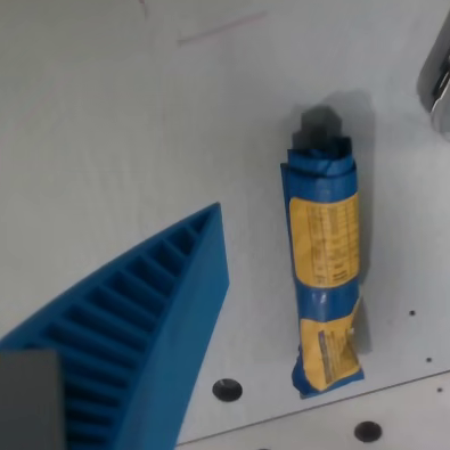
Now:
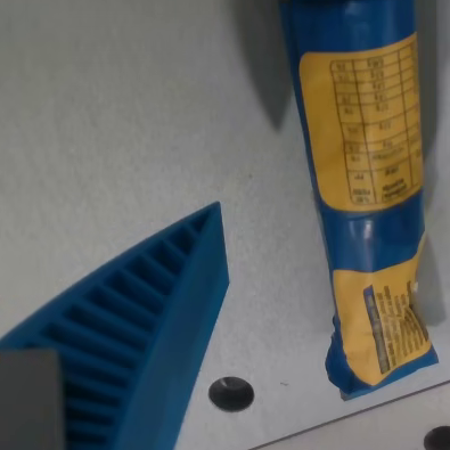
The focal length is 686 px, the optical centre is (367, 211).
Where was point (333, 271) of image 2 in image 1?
[300, 319]
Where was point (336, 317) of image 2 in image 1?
[300, 346]
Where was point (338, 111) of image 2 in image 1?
[310, 231]
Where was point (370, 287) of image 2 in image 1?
[322, 331]
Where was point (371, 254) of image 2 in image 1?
[324, 312]
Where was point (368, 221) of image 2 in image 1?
[324, 293]
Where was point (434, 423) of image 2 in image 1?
[361, 419]
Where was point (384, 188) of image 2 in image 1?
[334, 275]
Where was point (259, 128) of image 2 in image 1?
[261, 228]
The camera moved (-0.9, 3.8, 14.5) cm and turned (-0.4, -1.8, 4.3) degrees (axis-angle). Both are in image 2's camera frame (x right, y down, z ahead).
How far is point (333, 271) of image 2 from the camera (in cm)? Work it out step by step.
In image 1: (300, 319)
Lens distortion: small
Corrected for the turn = (300, 319) rotated by (0.4, 1.8, -4.3) degrees = (330, 318)
Parallax in y = 318 - 271 = 47 px
Pixels from centre = 318 - 211 = 107 px
Depth = (focal length * move down - pixels from centre * move ahead) / parallax = (686 * 3.8 - 107 * 14.5) / 47 = (2606.8 - 1551.5) / 47 = 1055.3 / 47 = 22.5 cm
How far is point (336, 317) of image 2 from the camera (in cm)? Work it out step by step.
In image 1: (300, 346)
Lens distortion: small
Corrected for the turn = (300, 346) rotated by (0.4, 1.8, -4.3) degrees = (332, 345)
Parallax in y = 345 - 317 = 28 px
Pixels from centre = 345 - 211 = 134 px
Depth = (focal length * move down - pixels from centre * move ahead) / parallax = (686 * 3.8 - 134 * 14.5) / 28 = (2606.8 - 1943) / 28 = 663.8 / 28 = 23.7 cm
